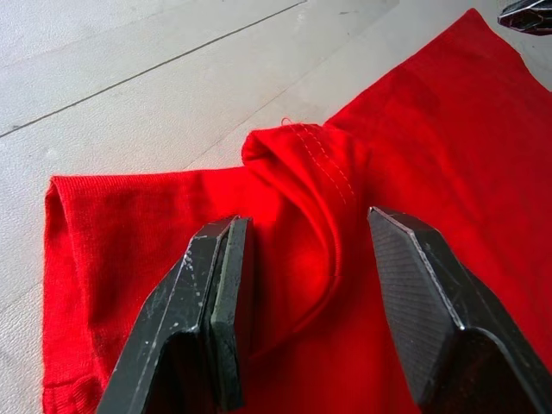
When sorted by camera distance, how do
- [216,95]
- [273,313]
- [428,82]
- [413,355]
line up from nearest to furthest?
[413,355] < [273,313] < [216,95] < [428,82]

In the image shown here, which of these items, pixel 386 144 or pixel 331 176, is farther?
pixel 386 144

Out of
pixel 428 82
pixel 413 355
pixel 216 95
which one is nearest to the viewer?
pixel 413 355

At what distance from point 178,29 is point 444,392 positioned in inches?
6.45

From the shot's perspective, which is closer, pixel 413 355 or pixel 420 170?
pixel 413 355

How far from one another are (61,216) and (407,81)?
0.171 metres

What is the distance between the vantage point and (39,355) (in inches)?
3.26

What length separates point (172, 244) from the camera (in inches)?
3.68

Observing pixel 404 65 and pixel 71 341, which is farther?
pixel 404 65

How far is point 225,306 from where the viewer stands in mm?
60

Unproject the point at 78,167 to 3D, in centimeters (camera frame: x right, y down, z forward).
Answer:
(-6.4, -1.2, 10.7)

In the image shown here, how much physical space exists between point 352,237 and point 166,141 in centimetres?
7.5

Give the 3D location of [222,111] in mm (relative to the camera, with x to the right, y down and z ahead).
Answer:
(-22, -39, 139)

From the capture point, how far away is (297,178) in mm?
103

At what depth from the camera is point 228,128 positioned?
0.447 feet

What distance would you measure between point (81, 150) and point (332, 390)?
105mm

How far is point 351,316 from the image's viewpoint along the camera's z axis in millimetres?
96

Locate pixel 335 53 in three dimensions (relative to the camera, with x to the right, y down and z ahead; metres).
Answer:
(0.034, -0.087, 0.193)

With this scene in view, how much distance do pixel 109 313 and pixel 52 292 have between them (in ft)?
0.065

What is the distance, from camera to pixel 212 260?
6.8 centimetres

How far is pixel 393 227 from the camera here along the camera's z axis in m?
0.081

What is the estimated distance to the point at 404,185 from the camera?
136 mm

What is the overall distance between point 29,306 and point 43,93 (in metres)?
0.072
